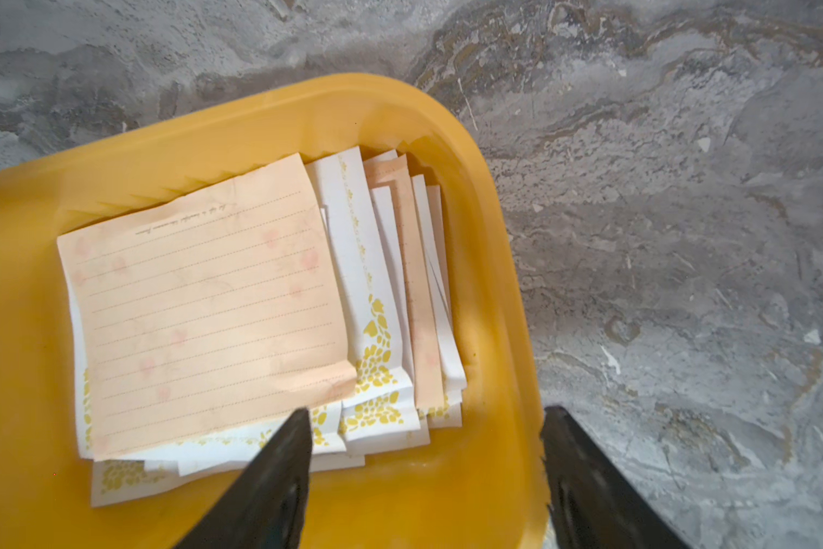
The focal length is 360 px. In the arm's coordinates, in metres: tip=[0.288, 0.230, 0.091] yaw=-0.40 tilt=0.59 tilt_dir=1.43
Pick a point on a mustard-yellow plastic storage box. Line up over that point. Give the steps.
Mustard-yellow plastic storage box: pixel (27, 490)
Where the gripper would land: (459, 360)
Gap right in the image ≈ -0.183 m
Gap up in the image ≈ -0.053 m
Image right, in the arm's axes = (cos(yaw), sin(yaw)) = (cos(-0.40), sin(-0.40)) = (0.921, -0.389)
Image up, in the arm's axes = (-sin(yaw), cos(yaw)) = (0.389, 0.921)
Move = gap right * image right + gap up * image up = -0.183 * (0.921, -0.389) + (-0.053) * (0.389, 0.921) = (-0.189, 0.022) m
Goal = tip + move = (0.288, 0.230) + (-0.189, 0.022) = (0.099, 0.252) m
Distance to move = sqrt((-0.189)^2 + 0.022^2) = 0.190 m
Lined up before moving (within 0.02 m)? 0.190 >= 0.02, so no
